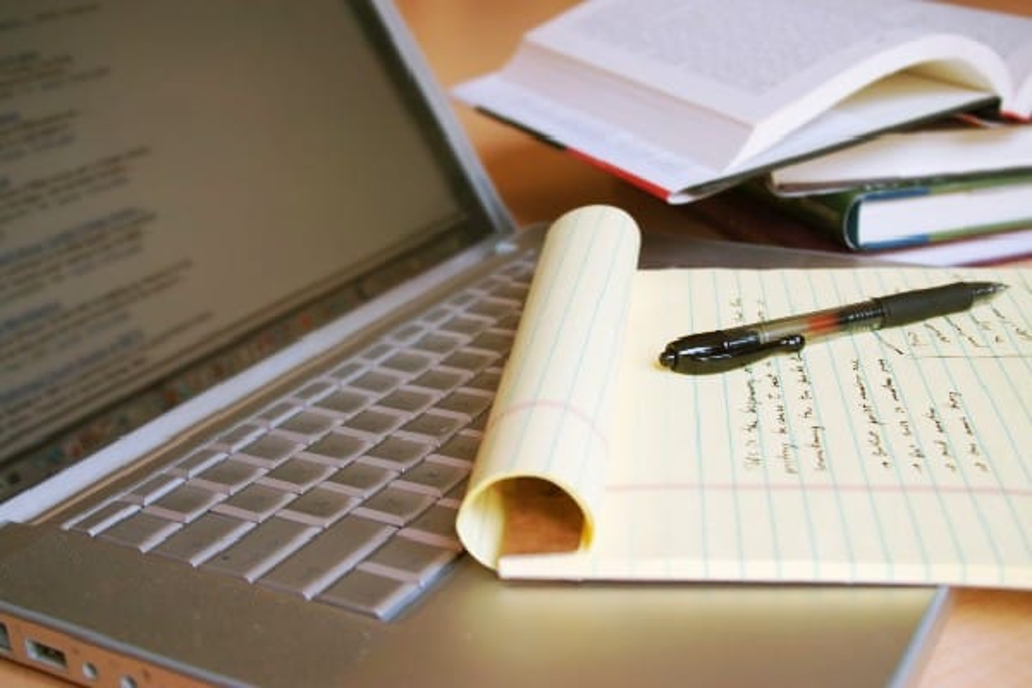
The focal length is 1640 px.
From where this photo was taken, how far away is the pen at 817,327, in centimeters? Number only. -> 68.6
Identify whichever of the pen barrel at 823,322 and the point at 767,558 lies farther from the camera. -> pen barrel at 823,322
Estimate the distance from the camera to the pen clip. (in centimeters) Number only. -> 66.3
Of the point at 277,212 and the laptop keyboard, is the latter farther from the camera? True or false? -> False.
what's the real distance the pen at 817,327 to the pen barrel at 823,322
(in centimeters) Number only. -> 0.3
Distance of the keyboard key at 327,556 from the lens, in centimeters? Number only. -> 58.4
